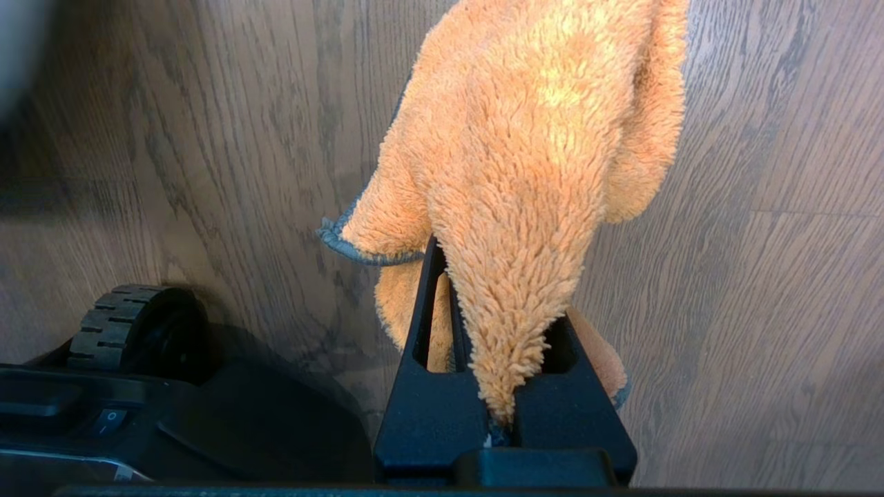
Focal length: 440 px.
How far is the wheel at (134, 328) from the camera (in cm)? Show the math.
Physical size ≈ 12.7 cm
Edges: (80, 322), (210, 338)
Size in pixels = √((210 − 80)² + (338 − 322)²) = 131 px
Depth = focal length × physical size ÷ size in pixels = 440 × 12.7 ÷ 131 = 42.7 cm
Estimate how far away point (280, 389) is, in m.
0.489
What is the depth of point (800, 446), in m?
0.503
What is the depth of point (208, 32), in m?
0.383
